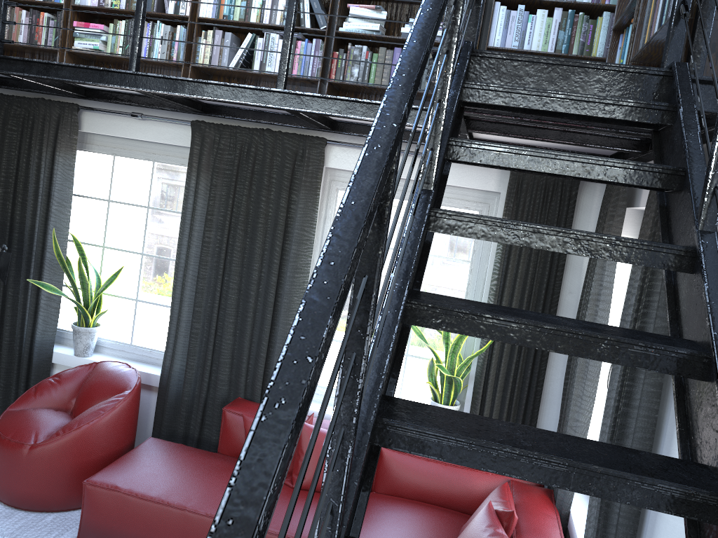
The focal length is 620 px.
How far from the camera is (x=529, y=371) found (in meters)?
3.72

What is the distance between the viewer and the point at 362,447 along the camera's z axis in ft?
3.10

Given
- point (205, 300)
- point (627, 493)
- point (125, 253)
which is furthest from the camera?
point (125, 253)

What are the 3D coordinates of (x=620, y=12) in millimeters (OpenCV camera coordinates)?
(1214, -1076, 2880)

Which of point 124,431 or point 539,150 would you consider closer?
point 539,150

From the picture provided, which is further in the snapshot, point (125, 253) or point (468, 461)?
point (125, 253)

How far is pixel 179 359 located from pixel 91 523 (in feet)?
3.86

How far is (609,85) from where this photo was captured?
1707 millimetres

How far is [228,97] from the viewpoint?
3193 mm

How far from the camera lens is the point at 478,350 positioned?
391 cm

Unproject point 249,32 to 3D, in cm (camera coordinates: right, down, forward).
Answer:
(-71, -138, 406)

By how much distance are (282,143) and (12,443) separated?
7.76 ft

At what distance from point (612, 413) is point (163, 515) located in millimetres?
2278

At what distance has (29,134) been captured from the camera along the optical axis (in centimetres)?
437

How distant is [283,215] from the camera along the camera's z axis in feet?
13.1

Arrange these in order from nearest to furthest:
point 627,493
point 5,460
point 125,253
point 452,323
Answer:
1. point 627,493
2. point 452,323
3. point 5,460
4. point 125,253

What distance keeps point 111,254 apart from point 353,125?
2.06m

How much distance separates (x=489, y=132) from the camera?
2.91 m

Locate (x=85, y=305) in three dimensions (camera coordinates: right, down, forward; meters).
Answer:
(-1.94, 0.44, 4.42)

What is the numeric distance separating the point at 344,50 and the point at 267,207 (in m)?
1.10

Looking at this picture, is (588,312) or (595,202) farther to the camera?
(595,202)

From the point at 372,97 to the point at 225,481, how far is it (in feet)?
8.06

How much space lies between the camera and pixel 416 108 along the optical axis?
2979mm
